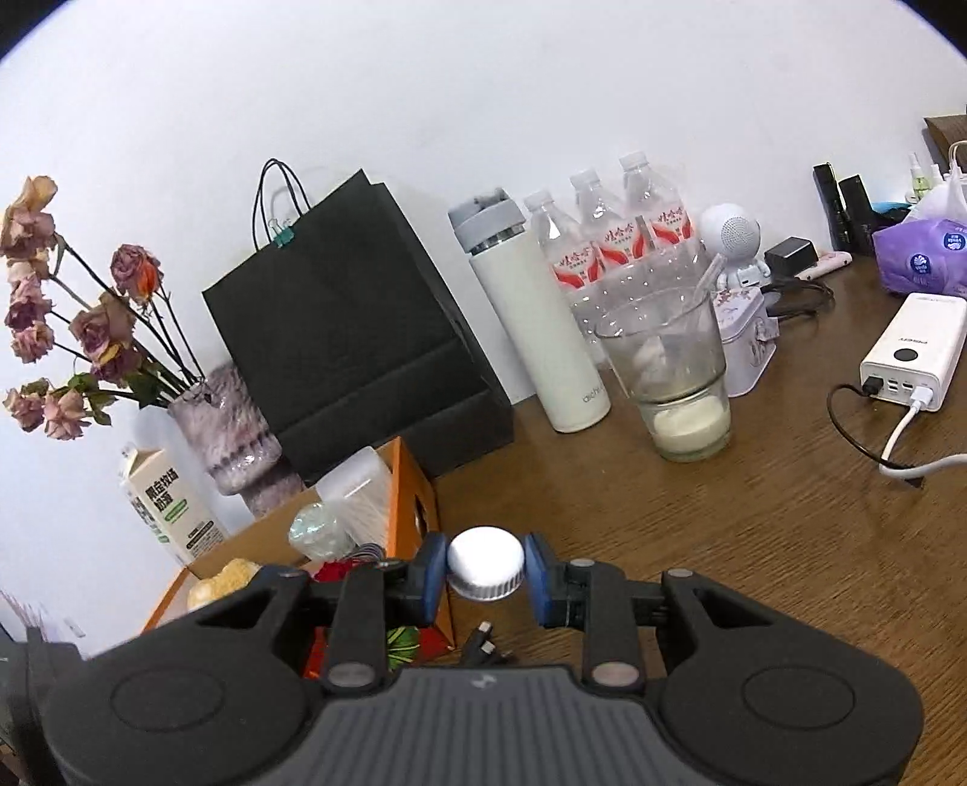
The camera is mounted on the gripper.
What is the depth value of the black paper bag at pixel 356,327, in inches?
Depth: 17.5 in.
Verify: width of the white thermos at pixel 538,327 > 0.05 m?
Yes
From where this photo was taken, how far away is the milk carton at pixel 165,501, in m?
Maybe 0.450 m.
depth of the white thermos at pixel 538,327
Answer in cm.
I'd estimate 38.5 cm.
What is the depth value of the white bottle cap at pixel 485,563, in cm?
It's 11.9 cm away.
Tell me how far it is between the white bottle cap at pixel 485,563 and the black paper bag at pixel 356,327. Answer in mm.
Best guess: 381 mm.
